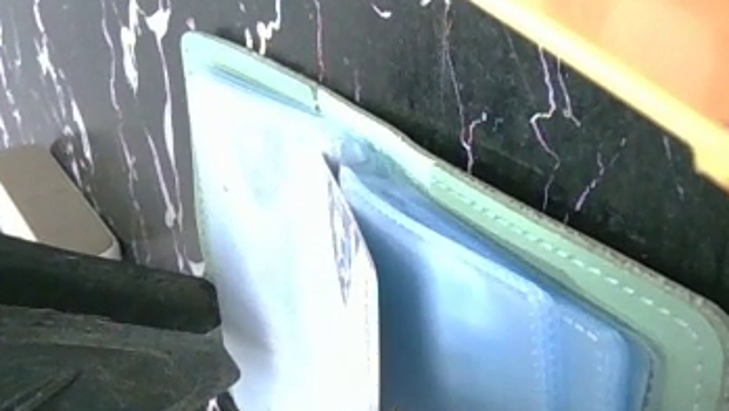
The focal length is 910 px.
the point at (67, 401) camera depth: 19.9cm
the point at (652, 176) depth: 11.1cm
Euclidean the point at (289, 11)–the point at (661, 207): 9.6cm
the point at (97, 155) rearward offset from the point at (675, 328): 24.3cm
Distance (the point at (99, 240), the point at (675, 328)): 28.6cm
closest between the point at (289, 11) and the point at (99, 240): the point at (289, 11)
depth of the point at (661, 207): 11.1cm
